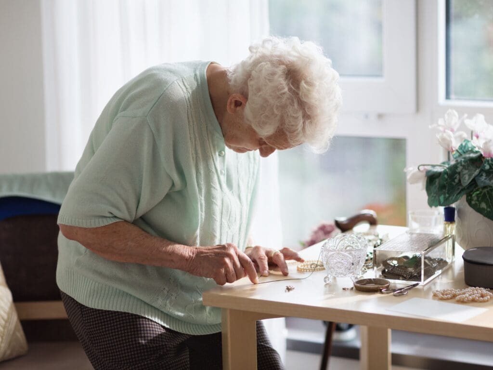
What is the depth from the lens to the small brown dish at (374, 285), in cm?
251.9
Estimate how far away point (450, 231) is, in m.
2.827
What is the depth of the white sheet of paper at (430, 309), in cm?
238.6
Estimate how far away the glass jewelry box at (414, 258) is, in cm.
257.7
